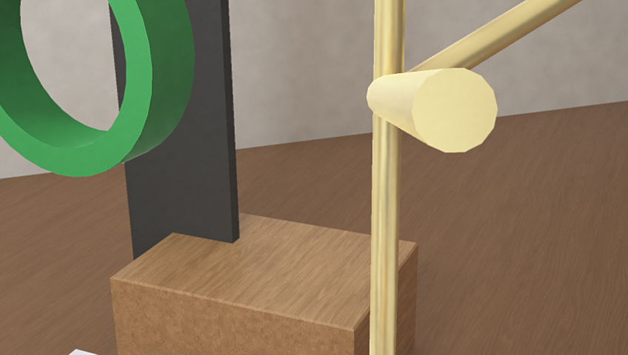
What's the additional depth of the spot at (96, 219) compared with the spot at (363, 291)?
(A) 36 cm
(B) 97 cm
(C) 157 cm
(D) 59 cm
B
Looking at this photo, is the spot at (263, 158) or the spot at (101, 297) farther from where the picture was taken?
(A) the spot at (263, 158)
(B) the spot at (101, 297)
A
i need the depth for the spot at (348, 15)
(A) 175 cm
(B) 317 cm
B
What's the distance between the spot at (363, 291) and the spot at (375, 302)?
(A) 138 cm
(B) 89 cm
A
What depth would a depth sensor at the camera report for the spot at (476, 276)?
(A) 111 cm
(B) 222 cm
B
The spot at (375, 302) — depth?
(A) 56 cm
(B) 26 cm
B
